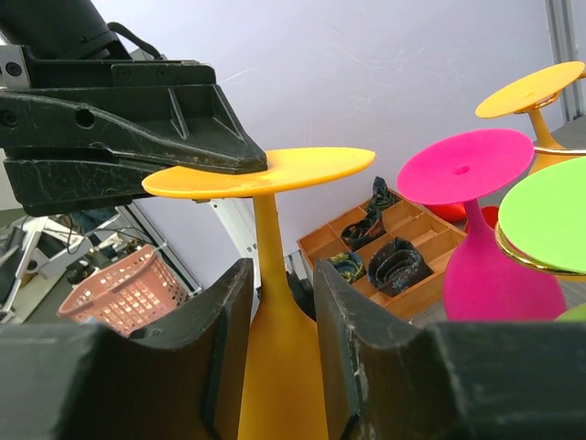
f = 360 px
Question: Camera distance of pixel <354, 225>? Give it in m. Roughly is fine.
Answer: 0.78 m

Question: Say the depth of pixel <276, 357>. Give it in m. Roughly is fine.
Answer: 0.14 m

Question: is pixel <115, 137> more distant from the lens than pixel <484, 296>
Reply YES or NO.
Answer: NO

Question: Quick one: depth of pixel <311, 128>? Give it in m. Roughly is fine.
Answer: 0.80 m

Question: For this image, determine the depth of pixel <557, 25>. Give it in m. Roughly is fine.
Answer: 0.77 m

